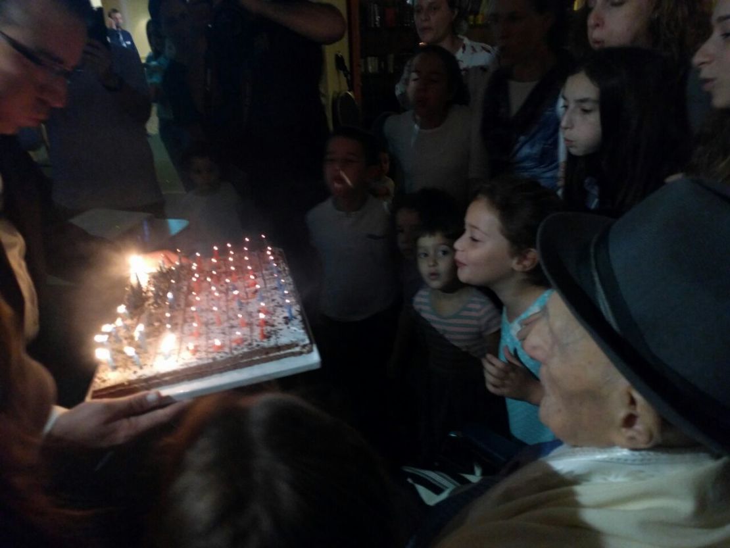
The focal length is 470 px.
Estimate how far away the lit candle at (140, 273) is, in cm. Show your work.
Edge pixels: (140, 255), (140, 286)
True size ≈ 8.7 cm
Size in pixels = 286 - 255 = 31 px
Depth = focal length × true size / size in pixels = 470 × 8.7 / 31 = 131.9 cm
